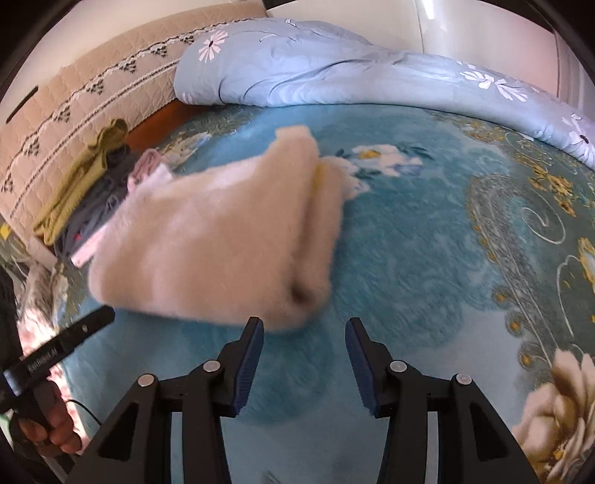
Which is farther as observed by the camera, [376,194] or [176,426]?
[376,194]

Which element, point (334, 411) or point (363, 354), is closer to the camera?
point (363, 354)

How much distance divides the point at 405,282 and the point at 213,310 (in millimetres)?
140

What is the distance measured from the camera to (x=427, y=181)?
0.215 m

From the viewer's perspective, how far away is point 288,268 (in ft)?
0.489

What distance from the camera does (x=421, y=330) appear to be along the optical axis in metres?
0.137

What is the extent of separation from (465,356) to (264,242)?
0.160 metres

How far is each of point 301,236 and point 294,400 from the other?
11.4 cm

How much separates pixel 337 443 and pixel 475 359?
10.5cm

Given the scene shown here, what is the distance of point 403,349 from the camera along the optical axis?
0.134 metres

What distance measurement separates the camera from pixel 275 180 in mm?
179

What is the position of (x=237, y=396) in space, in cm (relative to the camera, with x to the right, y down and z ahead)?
(-2.2, 4.6, 6.7)

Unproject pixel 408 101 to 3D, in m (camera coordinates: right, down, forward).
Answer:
(0.212, -0.320, 0.337)

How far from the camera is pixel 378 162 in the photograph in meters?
0.256

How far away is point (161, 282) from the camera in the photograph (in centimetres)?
16.3

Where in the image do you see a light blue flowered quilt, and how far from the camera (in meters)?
(335, 67), 0.423 meters

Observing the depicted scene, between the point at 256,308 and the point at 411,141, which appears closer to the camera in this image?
the point at 256,308

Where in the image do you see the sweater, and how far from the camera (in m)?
[219,242], 0.162 m

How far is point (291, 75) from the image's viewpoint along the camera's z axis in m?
0.452
